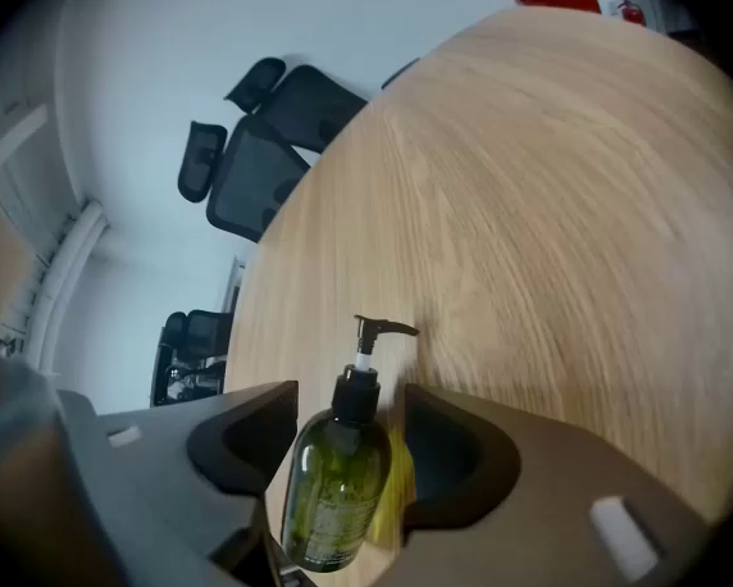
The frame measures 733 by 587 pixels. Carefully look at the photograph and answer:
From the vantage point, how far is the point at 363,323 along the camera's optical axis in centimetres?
9.7

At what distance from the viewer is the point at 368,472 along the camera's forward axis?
2.84 inches

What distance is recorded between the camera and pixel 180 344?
31.86 inches

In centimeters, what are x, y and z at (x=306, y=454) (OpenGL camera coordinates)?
(-2.8, -7.8, -7.4)

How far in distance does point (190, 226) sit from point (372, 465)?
6.023ft

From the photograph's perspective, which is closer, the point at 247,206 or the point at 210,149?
the point at 210,149

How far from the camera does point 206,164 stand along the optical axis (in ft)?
1.64

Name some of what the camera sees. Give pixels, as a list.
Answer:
- green pump bottle [336,486]

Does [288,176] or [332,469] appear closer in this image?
[332,469]

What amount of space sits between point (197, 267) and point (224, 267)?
29.3 cm

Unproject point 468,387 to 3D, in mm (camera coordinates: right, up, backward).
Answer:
(53, -48, -88)

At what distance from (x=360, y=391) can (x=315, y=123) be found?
2.997ft

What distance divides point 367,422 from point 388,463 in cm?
2.7

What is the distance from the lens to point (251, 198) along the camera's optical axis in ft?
2.10

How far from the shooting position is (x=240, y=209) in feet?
2.17

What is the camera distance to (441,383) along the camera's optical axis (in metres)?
0.10

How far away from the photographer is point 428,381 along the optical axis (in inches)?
4.14
